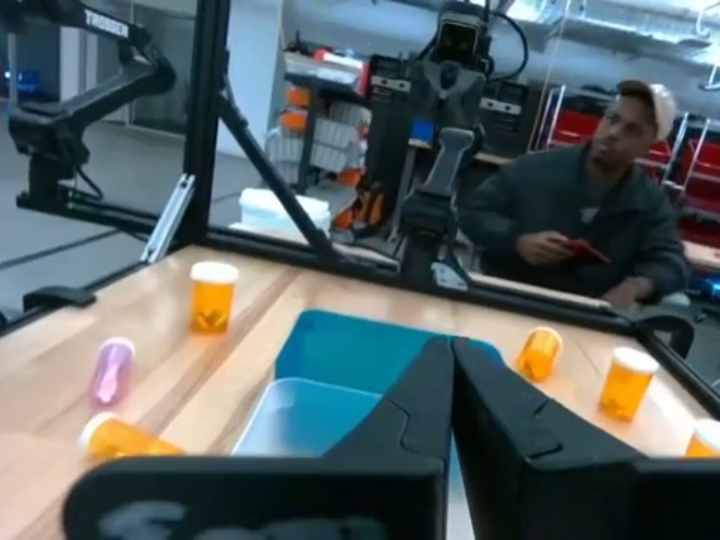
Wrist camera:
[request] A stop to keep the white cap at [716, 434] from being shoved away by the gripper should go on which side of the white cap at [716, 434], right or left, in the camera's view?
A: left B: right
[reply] B
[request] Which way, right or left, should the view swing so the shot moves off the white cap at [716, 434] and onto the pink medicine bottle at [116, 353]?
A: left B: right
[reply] A
